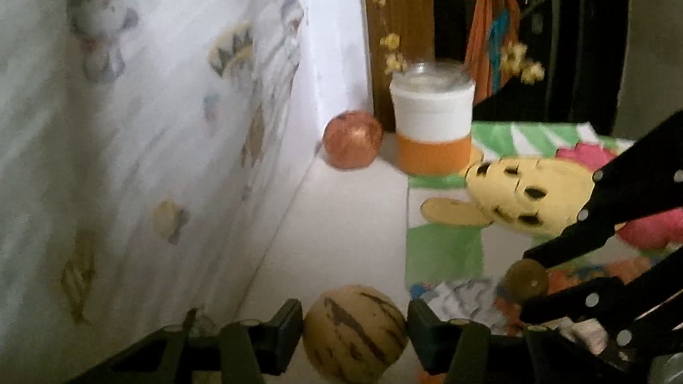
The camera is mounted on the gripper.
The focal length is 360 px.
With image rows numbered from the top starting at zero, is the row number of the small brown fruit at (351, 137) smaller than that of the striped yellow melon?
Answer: Yes.
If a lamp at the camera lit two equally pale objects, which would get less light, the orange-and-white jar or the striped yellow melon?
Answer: The orange-and-white jar.
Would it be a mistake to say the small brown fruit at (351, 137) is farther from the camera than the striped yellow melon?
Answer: No.
